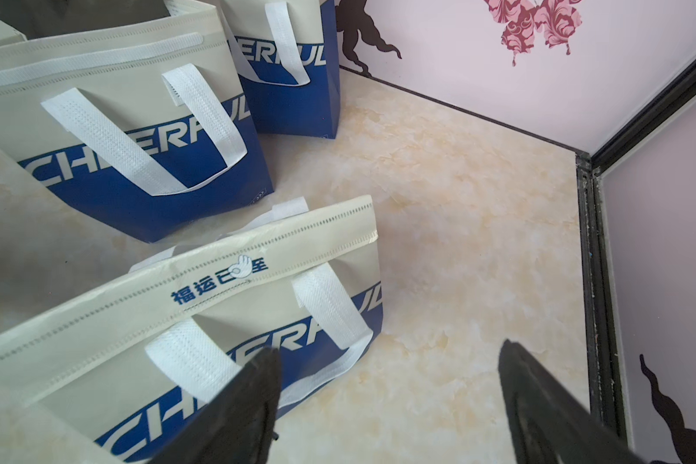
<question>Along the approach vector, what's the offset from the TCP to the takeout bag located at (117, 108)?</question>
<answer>About 201 mm.</answer>
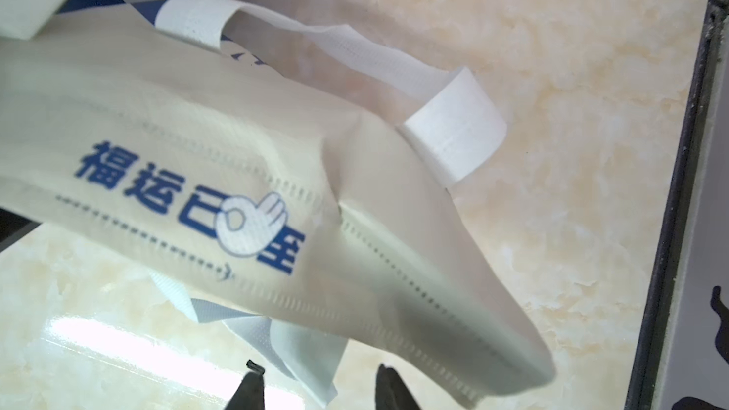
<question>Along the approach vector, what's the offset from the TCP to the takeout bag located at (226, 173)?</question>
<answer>About 12 mm.</answer>
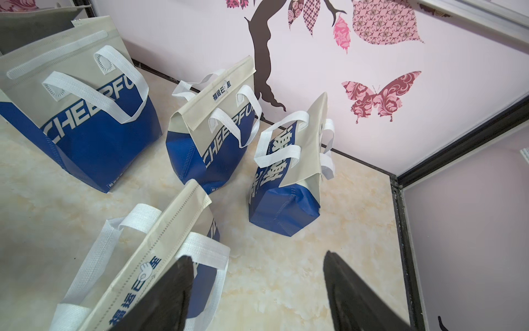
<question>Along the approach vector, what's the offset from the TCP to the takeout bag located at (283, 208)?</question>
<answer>About 226 mm.</answer>
